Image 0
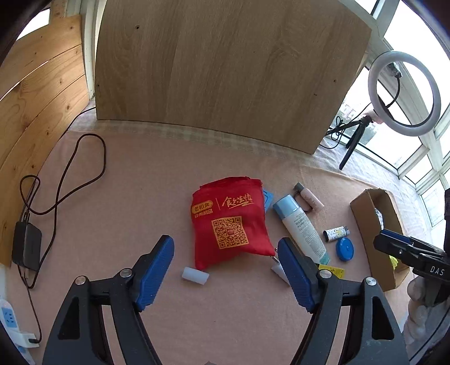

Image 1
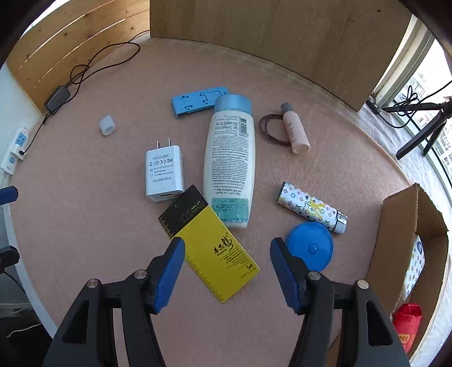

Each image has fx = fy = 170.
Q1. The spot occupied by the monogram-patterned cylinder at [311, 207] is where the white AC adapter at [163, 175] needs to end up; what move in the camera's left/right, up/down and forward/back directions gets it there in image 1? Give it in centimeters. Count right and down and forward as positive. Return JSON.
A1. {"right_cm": 13.5, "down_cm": 2.9, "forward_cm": 0.6}

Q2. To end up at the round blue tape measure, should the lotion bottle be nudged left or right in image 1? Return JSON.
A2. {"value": "right"}

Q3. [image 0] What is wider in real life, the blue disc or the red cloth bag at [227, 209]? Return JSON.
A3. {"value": "red cloth bag"}

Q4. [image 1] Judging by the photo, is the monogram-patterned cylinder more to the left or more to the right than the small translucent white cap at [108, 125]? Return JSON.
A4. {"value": "right"}

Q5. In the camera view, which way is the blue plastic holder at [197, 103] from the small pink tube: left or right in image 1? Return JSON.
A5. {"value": "left"}

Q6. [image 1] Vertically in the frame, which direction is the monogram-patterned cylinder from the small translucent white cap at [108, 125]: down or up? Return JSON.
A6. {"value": "down"}

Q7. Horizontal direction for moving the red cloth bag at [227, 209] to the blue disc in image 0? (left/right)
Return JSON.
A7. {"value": "right"}

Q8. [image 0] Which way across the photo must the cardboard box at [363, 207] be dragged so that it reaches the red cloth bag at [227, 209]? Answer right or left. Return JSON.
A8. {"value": "left"}

